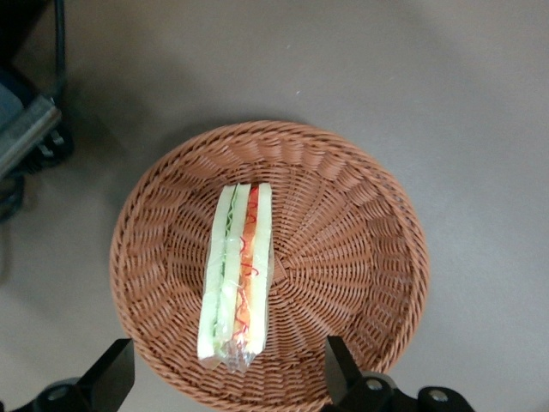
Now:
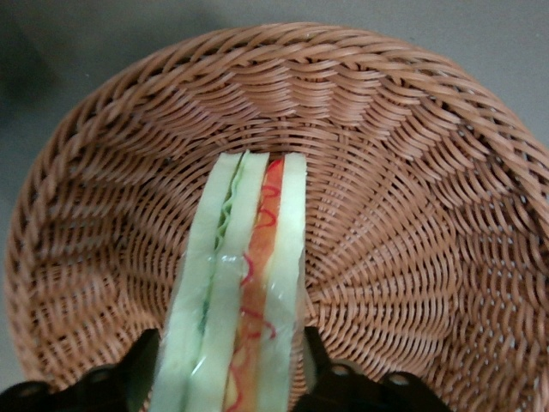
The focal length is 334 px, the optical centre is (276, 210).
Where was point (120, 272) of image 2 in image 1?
[167, 261]
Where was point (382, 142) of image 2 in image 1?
[315, 171]
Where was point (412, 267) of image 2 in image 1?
[341, 242]
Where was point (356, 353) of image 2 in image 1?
[315, 298]
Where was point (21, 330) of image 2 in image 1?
[120, 296]
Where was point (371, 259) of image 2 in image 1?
[316, 239]
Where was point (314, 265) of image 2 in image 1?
[283, 246]
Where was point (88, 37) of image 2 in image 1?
[143, 125]
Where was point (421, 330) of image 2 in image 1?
[353, 281]
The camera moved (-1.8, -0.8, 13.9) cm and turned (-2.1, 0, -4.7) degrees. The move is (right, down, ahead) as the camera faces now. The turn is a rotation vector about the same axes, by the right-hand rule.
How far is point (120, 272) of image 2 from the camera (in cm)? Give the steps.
Match in image 1: (167, 261)
Lens distortion: small
Corrected for the turn = (167, 261) rotated by (2.1, 0, 4.7) degrees = (164, 240)
Shift in x = 164 - 120 = 44 px
Pixels from centre = 164 - 276 = -112 px
Depth = (focal length * move right - pixels from centre * move ahead) / shift = (334 * (-1.8) - (-112) * 13.9) / 44 = (-601.2 - (-1556.8)) / 44 = 955.6 / 44 = 21.7 cm
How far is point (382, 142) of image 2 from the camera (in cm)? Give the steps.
Match in image 1: (315, 171)
Lens distortion: small
Corrected for the turn = (315, 171) rotated by (2.1, 0, 4.7) degrees = (319, 162)
Shift in x = 319 - 382 = -63 px
Pixels from centre = 319 - 276 = 43 px
Depth = (focal length * move right - pixels from centre * move ahead) / shift = (334 * (-1.8) - 43 * 13.9) / (-63) = (-601.2 - 597.7) / (-63) = -1198.9 / (-63) = 19.0 cm
